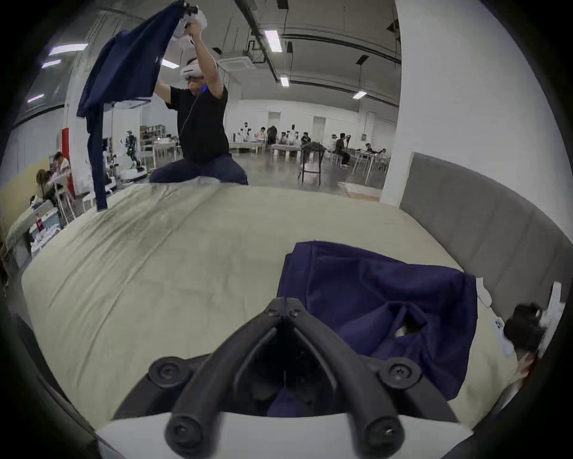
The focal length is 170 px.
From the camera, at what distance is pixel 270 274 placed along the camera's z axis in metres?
0.370

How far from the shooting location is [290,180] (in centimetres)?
313.7

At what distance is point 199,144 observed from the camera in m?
1.001

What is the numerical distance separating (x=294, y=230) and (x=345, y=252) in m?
0.202

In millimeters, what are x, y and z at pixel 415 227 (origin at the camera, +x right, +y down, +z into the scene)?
(654, -15, 707)

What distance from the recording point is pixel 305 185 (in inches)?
117.20

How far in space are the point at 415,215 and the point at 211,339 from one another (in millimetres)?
1060

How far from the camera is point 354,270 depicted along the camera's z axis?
360 millimetres

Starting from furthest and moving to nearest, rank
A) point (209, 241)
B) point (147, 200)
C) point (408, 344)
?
point (147, 200) → point (209, 241) → point (408, 344)

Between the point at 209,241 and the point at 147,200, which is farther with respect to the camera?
the point at 147,200

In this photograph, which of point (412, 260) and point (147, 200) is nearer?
point (412, 260)

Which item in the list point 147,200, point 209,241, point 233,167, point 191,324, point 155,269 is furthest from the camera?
point 233,167

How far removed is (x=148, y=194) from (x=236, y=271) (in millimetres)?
822

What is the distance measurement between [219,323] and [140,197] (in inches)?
34.42

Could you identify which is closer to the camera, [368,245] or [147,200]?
[368,245]

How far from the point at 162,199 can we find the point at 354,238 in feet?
2.842

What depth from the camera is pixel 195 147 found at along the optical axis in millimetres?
1007

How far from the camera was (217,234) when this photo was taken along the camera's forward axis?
482 millimetres

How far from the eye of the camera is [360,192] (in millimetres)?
2948

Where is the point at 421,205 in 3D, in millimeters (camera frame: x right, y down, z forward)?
(742, -136, 736)

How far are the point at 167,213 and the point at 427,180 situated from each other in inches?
49.15

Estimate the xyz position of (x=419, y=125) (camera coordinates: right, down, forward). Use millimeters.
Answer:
(936, -736, 799)

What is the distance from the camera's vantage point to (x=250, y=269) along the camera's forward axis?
14.82 inches
